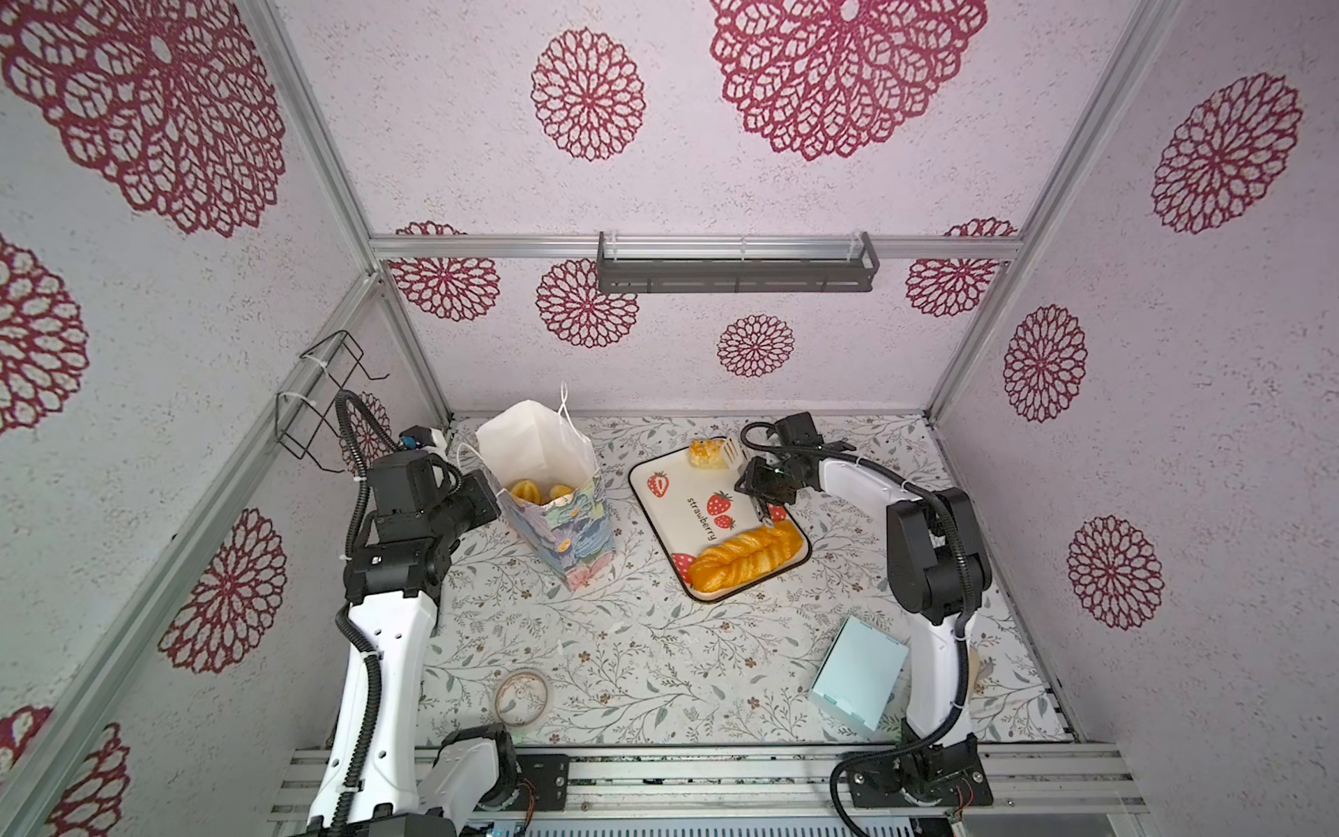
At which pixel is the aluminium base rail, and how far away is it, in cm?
(1100, 786), 76.7 cm
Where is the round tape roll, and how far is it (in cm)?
(521, 697), 83.8 cm
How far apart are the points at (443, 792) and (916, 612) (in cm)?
53.1
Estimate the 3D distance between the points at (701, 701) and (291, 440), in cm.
72.0
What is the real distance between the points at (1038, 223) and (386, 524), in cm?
111.5
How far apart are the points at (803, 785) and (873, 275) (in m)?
0.83
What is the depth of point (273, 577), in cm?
74.9
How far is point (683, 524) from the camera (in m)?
1.04
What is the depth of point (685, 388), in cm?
124.1
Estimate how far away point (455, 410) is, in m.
1.27
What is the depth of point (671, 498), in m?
1.09
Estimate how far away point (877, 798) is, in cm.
74.2
